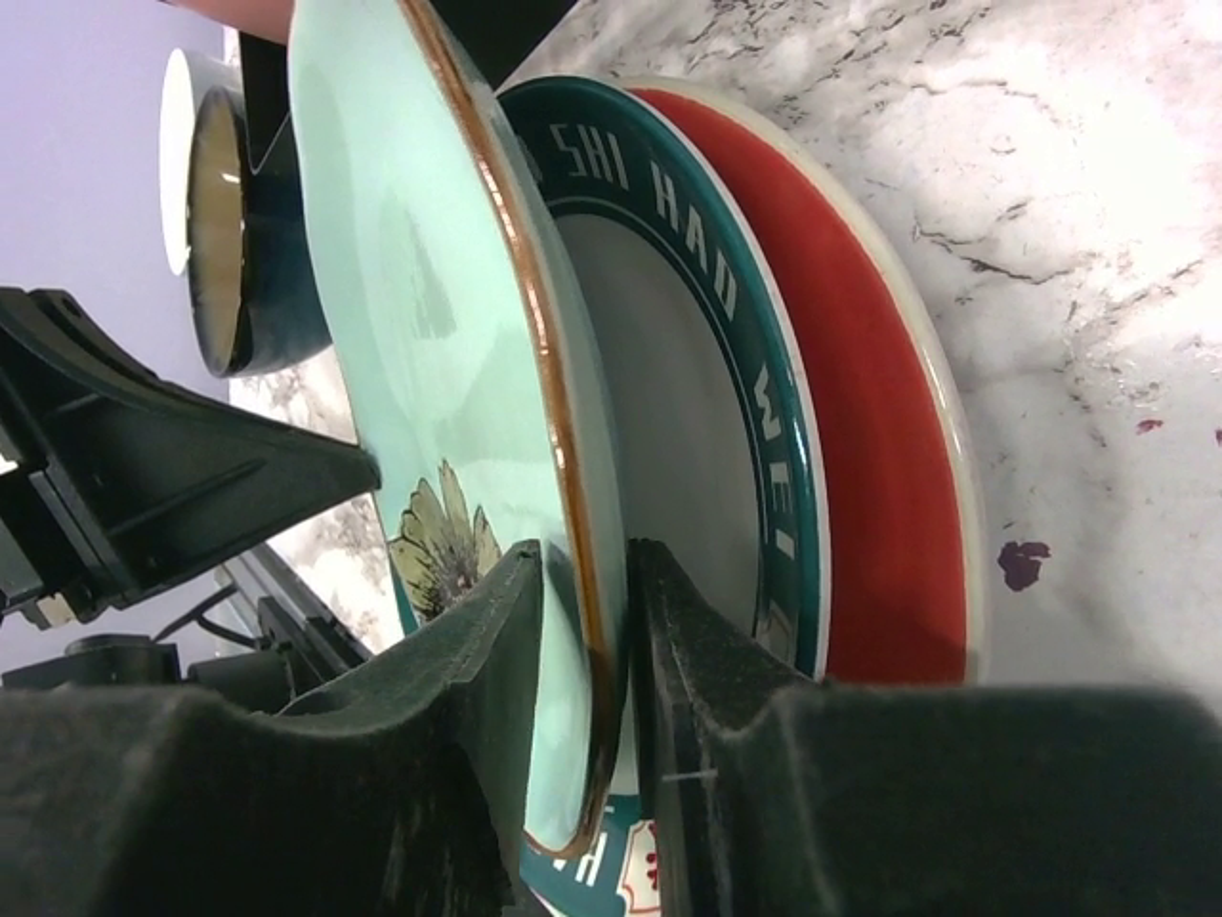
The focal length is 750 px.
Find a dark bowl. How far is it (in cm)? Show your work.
Position in the image: (256, 310)
Edge pixels: (217, 89), (269, 370)
Size in the image = sqrt((269 - 217)**2 + (370 - 89)**2) = 286 px
True size ~ 12.1 cm
Distance = focal length * true size / size in the image = 750 * 12.1 / 286 = 31.7 cm
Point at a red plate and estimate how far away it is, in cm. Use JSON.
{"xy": [902, 476], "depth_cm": 11.3}
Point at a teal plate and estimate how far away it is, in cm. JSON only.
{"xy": [592, 134], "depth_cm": 15.1}
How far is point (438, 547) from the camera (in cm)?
24.0
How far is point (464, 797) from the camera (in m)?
0.08
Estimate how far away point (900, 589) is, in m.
0.12
